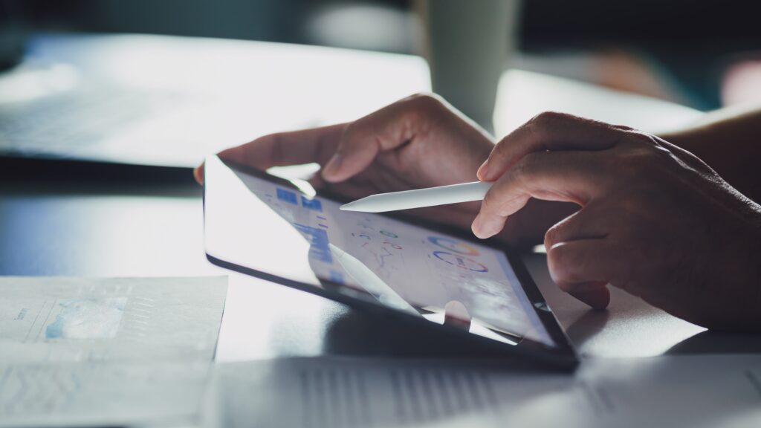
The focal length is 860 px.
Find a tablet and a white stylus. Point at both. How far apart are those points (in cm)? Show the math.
Tablet: pixel (377, 263), depth ≈ 45.8 cm
White stylus: pixel (420, 198), depth ≈ 47.6 cm
Gap in the image plane ≈ 4.2 cm
Depth gap = 47.6 - 45.8 = 1.8 cm
Total distance = √(gap in the image plane² + depth gap²) = √(4.2² + 1.8²) = 4.6 cm
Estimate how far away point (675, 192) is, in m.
0.435
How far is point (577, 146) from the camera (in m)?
0.459
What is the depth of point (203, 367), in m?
0.401
